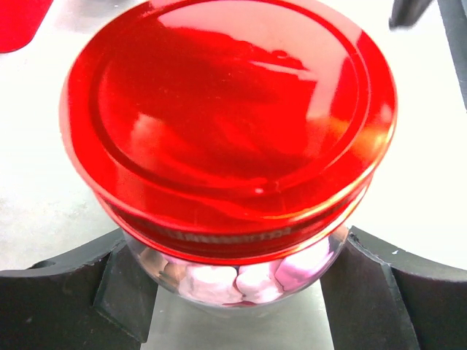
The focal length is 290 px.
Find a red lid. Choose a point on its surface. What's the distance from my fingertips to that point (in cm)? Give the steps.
Where the fingertips would meet: at (238, 212), depth ≈ 14.9 cm
Red lid: at (228, 125), depth ≈ 5.1 cm
Ahead = object depth - fingertip depth = 5.1 - 14.9 = -9.8 cm
Right of the fingertips ≈ -0.3 cm
Down from the fingertips ≈ -2.8 cm
Total distance = sqrt(ahead^2 + right^2 + down^2) = sqrt((-9.8)^2 + (-0.3)^2 + (-2.8)^2) = 10.2 cm
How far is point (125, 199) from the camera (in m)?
0.046
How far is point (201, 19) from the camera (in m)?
0.061
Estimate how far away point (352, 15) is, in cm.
27.6
